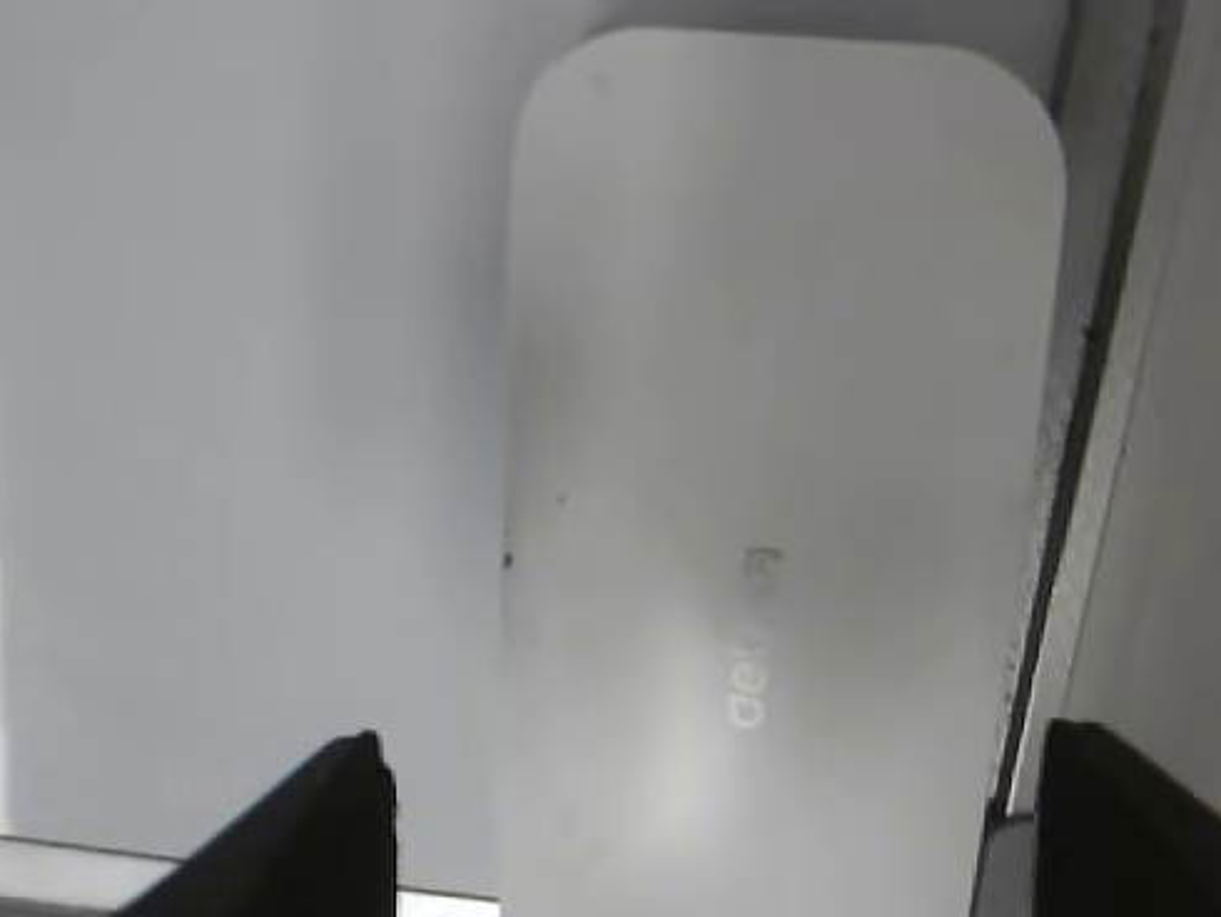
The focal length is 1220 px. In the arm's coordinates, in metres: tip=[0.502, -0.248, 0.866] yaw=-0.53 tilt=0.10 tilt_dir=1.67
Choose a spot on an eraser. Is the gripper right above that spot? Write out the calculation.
Eraser: at (778, 524)
Going straight down, the gripper lands at: (722, 642)
Gap right in the image ≈ 0.007 m
Gap up in the image ≈ 0.016 m
Image right, in the arm's axes = (cos(yaw), sin(yaw)) = (cos(-0.53), sin(-0.53)) = (0.863, -0.506)
Image up, in the arm's axes = (-sin(yaw), cos(yaw)) = (0.506, 0.863)
Move = gap right × image right + gap up × image up = 0.007 × (0.863, -0.506) + 0.016 × (0.506, 0.863) = (0.014, 0.010) m
Target = tip + move = (0.502, -0.248) + (0.014, 0.010) = (0.516, -0.238) m
Distance to move = √(0.014² + 0.010²) = 0.017 m
Lined up (within 0.02 m)? 0.017 < 0.02, so yes
